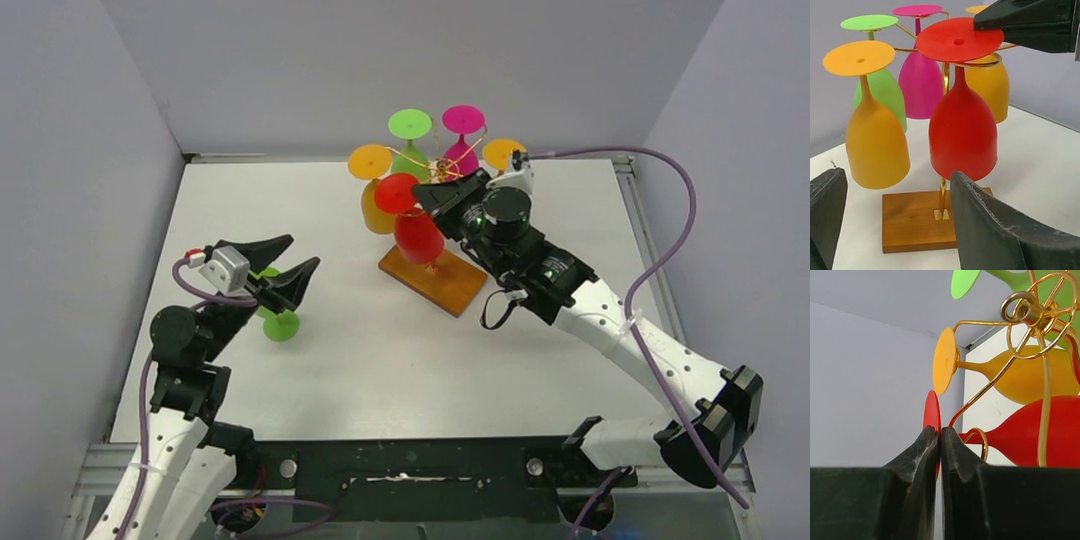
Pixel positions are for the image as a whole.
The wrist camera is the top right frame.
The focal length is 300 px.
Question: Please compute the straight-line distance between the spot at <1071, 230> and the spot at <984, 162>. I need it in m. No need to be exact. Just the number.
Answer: 0.30

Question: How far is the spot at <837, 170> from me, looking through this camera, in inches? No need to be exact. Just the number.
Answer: 5

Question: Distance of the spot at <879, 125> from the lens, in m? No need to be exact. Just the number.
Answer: 0.34

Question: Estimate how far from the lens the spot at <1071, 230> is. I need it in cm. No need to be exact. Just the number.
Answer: 54

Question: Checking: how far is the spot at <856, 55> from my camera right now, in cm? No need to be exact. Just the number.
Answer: 31

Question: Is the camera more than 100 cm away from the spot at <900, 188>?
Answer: No.

